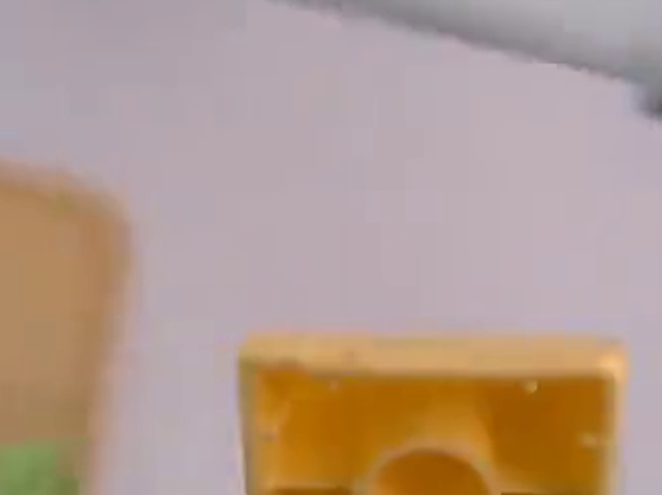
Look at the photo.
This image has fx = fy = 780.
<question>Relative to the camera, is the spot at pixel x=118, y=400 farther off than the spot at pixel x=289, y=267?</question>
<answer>no</answer>
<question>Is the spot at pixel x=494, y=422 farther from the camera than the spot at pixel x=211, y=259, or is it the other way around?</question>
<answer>the spot at pixel x=211, y=259</answer>
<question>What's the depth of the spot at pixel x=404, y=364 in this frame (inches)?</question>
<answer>approx. 2.6 in</answer>
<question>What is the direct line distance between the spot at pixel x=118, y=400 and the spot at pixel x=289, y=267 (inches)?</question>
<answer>approx. 3.8 in</answer>
